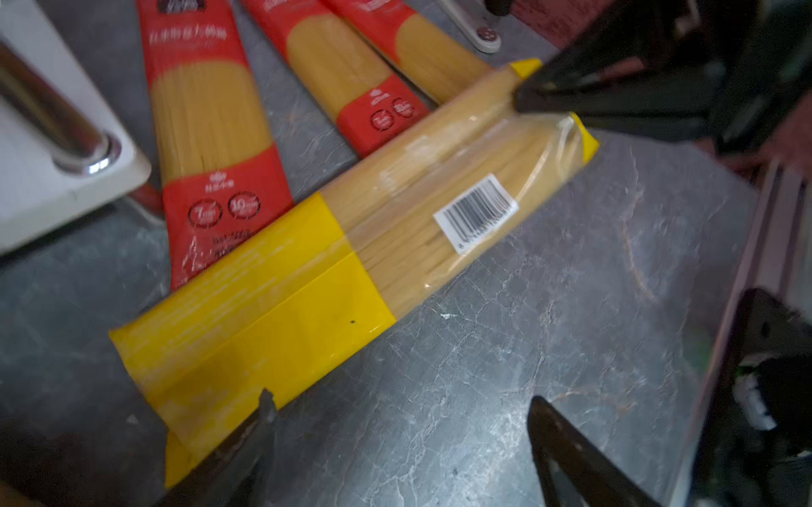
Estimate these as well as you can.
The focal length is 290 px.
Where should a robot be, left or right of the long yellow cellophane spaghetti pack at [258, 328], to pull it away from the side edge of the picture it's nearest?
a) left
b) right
b) right
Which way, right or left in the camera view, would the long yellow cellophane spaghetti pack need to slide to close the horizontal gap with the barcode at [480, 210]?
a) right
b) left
a) right
